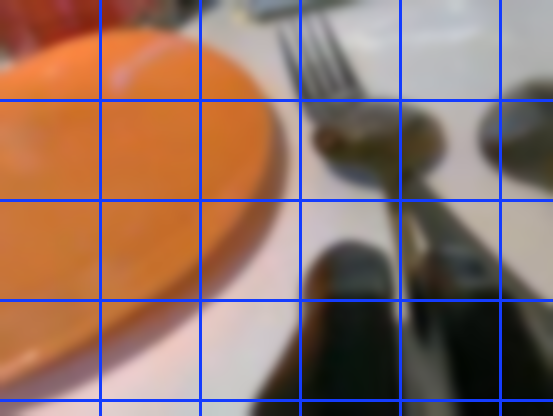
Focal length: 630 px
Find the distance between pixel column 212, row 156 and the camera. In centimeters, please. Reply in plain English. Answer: That's 20.2 centimeters.
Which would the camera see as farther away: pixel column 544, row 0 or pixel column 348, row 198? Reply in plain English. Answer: The more distant is pixel column 544, row 0.
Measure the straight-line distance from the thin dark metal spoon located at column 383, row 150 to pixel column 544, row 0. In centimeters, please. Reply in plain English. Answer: roughly 13.3 centimeters
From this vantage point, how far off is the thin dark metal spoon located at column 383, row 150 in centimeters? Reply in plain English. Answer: 18.8 centimeters or so.
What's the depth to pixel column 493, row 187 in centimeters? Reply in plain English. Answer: Somewhere near 16.2 centimeters.
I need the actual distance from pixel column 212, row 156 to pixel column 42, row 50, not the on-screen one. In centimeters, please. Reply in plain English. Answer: Estimated: 18.0 centimeters.
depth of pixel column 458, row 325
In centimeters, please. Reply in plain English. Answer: Pixel column 458, row 325 sits about 7.4 centimeters away.
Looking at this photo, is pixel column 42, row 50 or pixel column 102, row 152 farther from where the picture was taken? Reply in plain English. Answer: Pixel column 42, row 50 is deeper.
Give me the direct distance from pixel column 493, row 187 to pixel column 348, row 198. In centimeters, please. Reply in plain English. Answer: I get 4.0 centimeters.
